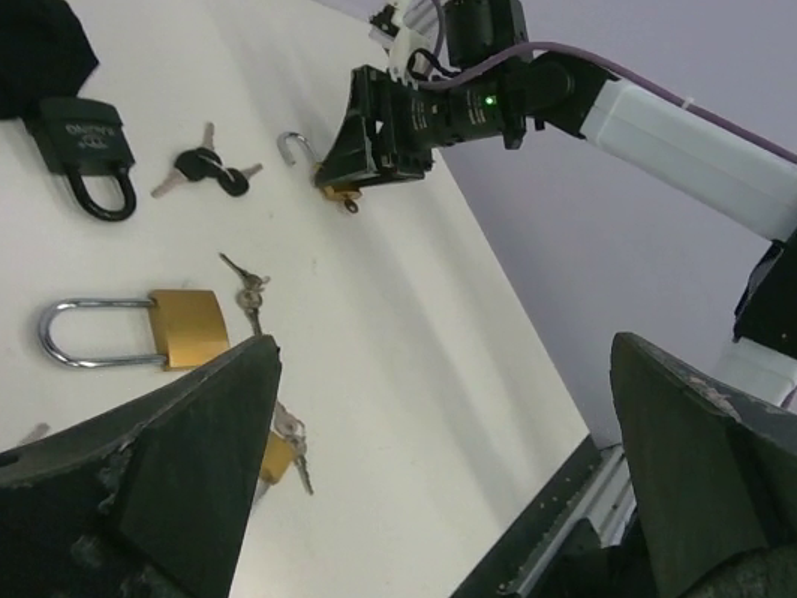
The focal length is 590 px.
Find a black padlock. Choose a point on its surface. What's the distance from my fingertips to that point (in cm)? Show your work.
Where the fingertips would meet: at (442, 344), depth ≈ 14.9 cm
Black padlock: at (77, 134), depth ≈ 38.5 cm
Ahead = object depth - fingertip depth = 38.5 - 14.9 = 23.6 cm
Right of the fingertips ≈ -24.6 cm
Down from the fingertips ≈ -10.9 cm
Total distance = √(ahead² + right² + down²) = √(23.6² + (-24.6)² + (-10.9)²) = 35.8 cm
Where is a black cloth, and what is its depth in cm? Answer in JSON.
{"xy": [27, 53], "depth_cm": 37.0}
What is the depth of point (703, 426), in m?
0.093
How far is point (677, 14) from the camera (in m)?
0.763
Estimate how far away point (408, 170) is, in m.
0.565
